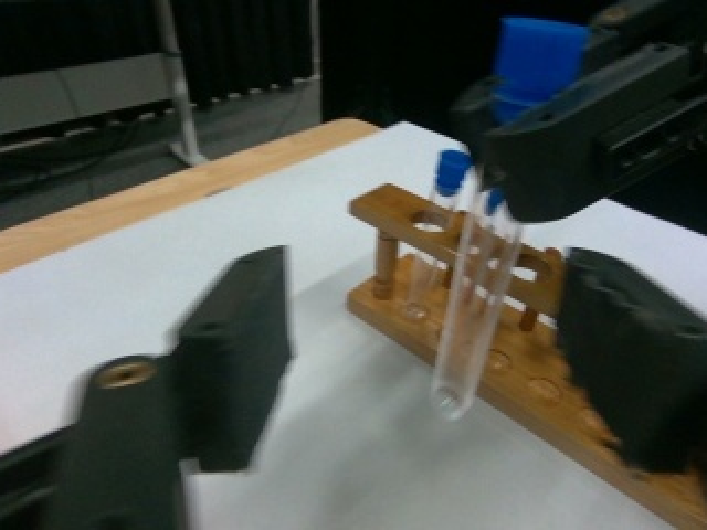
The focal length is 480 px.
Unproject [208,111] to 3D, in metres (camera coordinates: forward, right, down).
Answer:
(2.278, -0.673, -0.717)

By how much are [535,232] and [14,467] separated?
40.1 cm

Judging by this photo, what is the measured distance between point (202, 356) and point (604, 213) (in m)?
0.449

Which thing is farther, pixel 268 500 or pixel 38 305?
pixel 38 305

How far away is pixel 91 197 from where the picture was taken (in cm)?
165.1

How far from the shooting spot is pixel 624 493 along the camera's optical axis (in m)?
0.228

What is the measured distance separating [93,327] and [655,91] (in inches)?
12.76

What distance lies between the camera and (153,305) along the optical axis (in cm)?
33.1

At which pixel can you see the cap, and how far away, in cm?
(537,56), 9.8 cm

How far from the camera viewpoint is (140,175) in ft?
5.859

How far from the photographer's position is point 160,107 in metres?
2.170

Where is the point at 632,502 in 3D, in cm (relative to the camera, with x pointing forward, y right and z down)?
(22.5, 13.7, 11.6)

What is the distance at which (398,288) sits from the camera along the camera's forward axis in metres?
0.326

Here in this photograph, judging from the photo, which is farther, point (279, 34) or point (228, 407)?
point (279, 34)

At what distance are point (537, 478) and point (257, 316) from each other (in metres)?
0.211

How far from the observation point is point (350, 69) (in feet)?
4.688

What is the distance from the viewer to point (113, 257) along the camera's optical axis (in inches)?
14.67

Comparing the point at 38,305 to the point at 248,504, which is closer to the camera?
the point at 248,504
